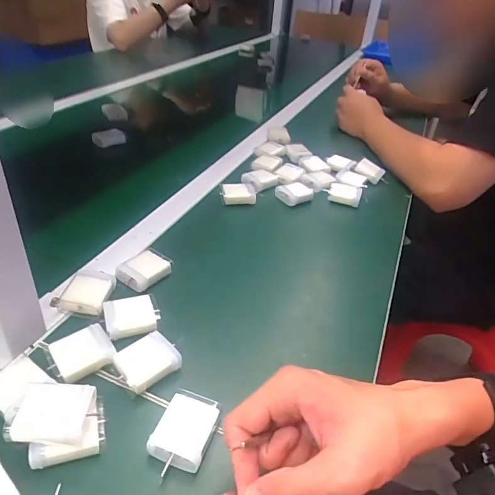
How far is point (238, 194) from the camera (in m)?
0.590
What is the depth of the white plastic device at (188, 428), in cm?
30.9
